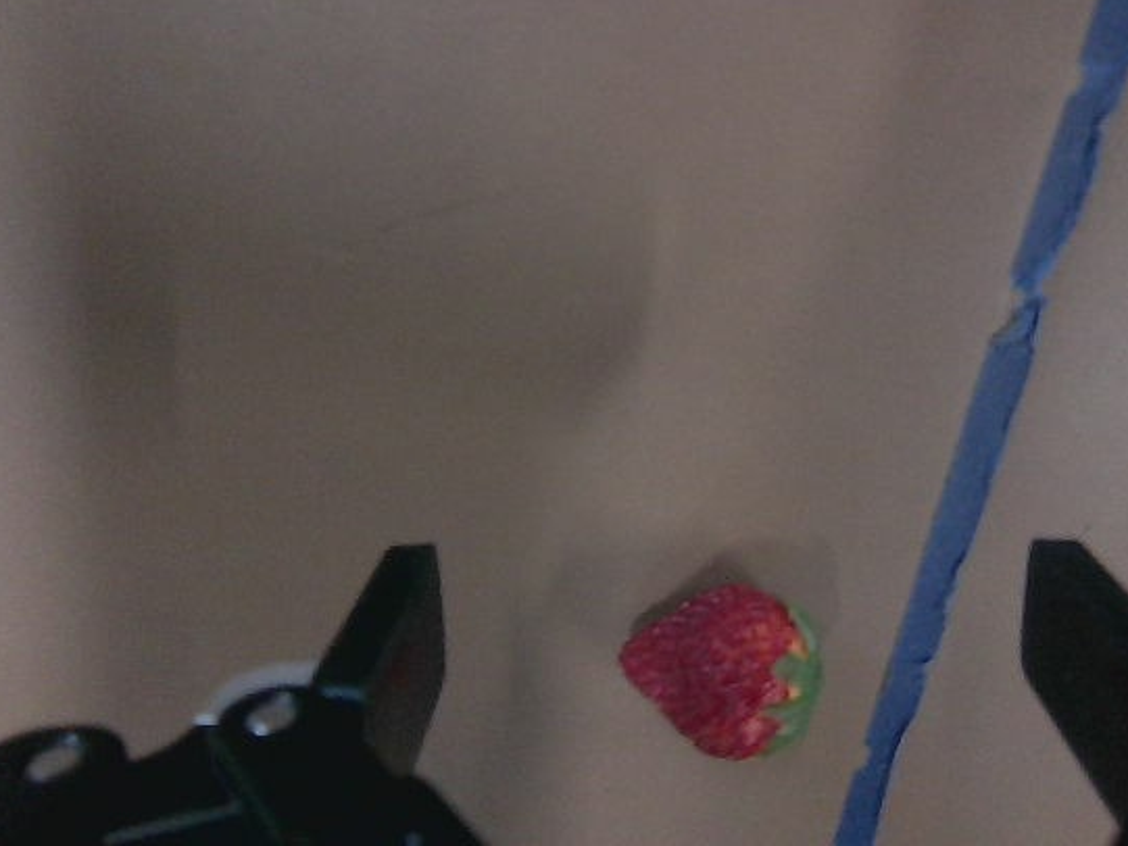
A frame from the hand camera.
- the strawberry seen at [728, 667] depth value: 17.7 cm.
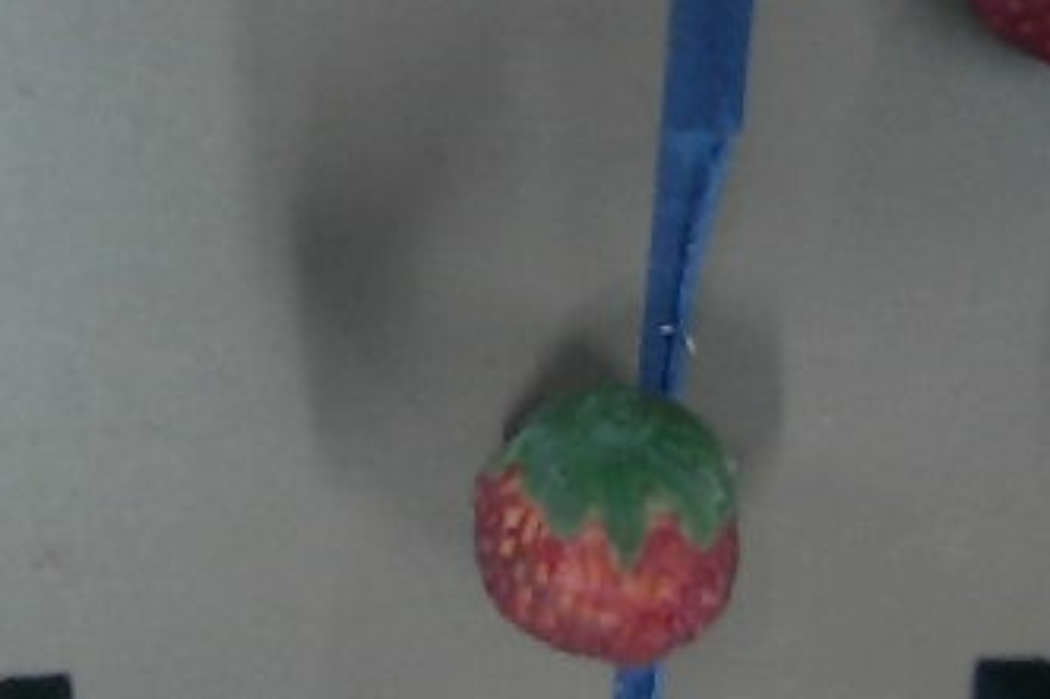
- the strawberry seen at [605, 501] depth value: 16.6 cm.
